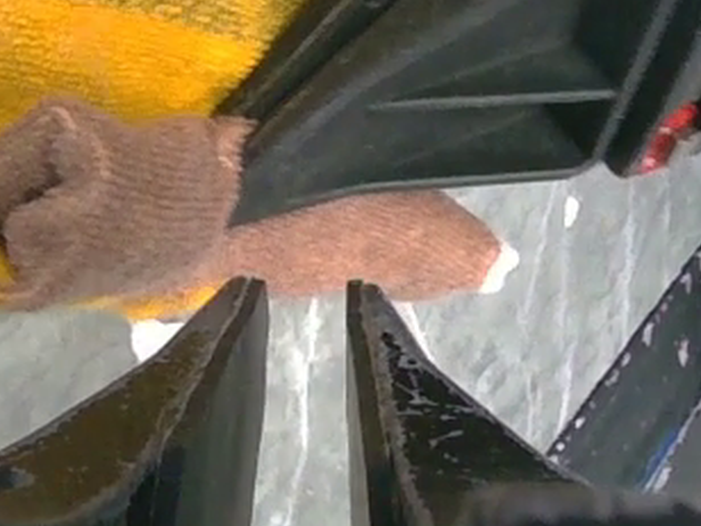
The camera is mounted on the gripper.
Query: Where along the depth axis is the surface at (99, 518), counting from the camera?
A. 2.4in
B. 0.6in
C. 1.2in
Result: A.
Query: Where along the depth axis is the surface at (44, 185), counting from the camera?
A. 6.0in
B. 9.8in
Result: A.
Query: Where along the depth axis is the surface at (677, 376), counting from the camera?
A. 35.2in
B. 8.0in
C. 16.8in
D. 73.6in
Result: C.
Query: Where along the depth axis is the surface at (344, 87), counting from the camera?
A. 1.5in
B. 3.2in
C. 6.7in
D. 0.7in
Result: C.
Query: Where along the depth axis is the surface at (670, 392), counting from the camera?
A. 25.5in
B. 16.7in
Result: B.
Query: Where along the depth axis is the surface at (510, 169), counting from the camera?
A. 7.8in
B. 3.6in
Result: A.
